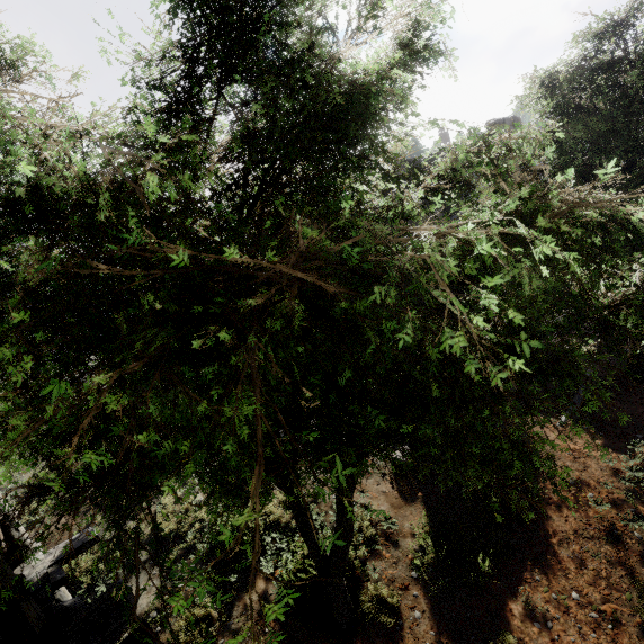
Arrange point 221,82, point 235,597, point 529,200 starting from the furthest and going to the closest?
1. point 235,597
2. point 221,82
3. point 529,200

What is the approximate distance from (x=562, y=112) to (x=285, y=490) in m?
9.37

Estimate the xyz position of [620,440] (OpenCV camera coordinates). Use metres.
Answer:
(6.81, 2.72, 8.48)

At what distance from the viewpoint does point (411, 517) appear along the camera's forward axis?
7.81m

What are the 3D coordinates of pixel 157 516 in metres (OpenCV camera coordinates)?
(-4.23, 4.96, 8.99)

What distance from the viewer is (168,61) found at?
323 centimetres

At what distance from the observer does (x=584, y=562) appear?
6452mm

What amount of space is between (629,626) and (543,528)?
5.56 ft

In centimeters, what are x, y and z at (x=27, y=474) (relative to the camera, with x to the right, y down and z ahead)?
(-1037, 536, 1222)

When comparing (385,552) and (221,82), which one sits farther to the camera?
(385,552)

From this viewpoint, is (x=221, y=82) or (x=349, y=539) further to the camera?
(x=349, y=539)

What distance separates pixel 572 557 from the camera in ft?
21.5

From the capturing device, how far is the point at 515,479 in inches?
307

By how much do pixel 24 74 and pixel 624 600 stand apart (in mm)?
10788

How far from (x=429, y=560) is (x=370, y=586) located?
1170 millimetres

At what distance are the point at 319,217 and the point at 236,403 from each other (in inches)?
51.4

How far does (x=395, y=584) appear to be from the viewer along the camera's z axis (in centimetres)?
657

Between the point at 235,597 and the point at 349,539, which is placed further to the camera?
the point at 235,597

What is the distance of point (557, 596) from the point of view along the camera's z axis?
6126mm

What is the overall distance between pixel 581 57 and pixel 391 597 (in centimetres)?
1075

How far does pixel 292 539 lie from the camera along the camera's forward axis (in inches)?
296

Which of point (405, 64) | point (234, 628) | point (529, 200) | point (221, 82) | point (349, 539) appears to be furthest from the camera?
point (234, 628)

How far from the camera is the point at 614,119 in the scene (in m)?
7.06
